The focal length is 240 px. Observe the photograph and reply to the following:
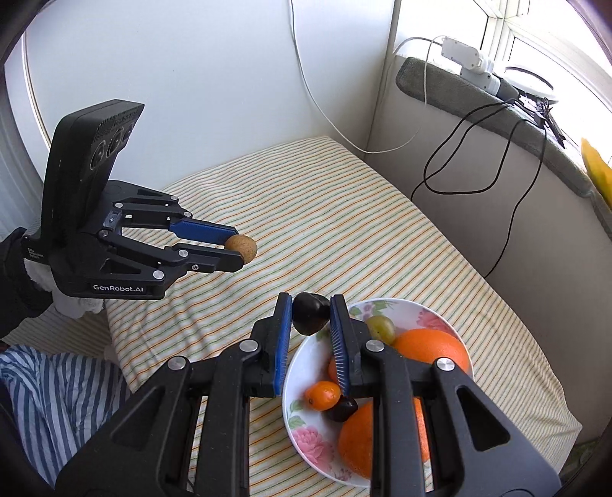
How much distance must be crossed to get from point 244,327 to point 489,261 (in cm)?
46.0

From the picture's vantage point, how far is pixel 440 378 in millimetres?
57

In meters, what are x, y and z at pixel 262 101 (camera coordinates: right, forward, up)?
(-0.073, 0.332, 0.230)

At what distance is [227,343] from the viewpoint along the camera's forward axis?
199mm

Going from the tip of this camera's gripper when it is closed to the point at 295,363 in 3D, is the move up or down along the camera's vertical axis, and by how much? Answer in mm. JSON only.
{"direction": "down", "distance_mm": 58}

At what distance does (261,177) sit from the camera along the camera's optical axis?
350mm

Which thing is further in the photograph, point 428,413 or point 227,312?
point 227,312

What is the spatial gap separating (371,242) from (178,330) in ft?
0.797

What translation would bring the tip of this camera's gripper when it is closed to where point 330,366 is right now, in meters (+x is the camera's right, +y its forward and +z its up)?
(0.018, 0.044, -0.066)

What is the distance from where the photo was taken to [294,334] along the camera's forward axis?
0.211m

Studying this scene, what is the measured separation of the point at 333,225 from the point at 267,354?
238 millimetres

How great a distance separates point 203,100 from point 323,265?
11.34 inches

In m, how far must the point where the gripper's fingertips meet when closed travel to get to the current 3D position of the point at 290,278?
0.124

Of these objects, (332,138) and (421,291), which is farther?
(332,138)

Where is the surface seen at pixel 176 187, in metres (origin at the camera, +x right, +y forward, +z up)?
(-0.210, 0.331, 0.088)

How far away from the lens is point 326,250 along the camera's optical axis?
0.902 ft

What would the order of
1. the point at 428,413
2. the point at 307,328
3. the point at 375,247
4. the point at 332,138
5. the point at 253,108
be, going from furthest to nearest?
the point at 332,138, the point at 253,108, the point at 375,247, the point at 307,328, the point at 428,413

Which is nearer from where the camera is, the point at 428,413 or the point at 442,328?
the point at 428,413

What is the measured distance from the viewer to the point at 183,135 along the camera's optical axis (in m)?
0.296

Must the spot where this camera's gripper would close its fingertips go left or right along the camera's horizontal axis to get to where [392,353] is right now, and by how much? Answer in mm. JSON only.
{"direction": "right", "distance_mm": 29}

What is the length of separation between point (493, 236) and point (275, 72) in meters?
0.481

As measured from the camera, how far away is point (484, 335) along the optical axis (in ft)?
0.685

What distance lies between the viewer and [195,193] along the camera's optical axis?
32.2cm

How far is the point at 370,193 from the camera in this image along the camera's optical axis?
1.121ft

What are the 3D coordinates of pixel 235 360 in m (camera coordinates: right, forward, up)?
(-0.024, 0.069, -0.040)

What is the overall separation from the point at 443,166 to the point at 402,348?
0.347m

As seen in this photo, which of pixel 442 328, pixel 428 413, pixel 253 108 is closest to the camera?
pixel 428 413
